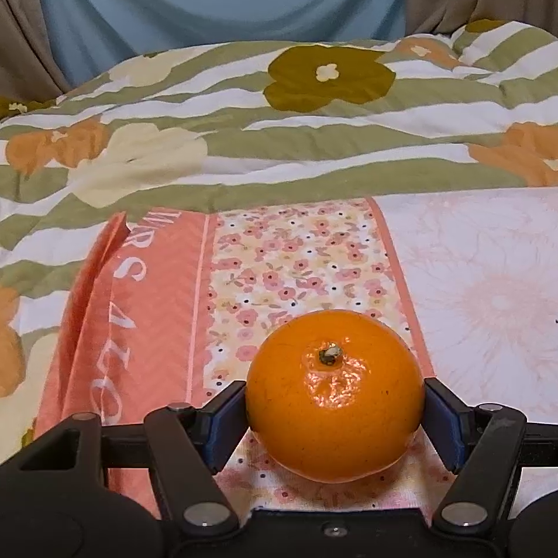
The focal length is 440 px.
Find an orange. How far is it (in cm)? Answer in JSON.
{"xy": [334, 396], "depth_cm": 12.4}
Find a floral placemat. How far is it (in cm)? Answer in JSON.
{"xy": [283, 269], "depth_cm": 24.9}
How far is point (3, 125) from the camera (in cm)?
77.2
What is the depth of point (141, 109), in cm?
77.6
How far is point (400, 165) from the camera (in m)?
0.63
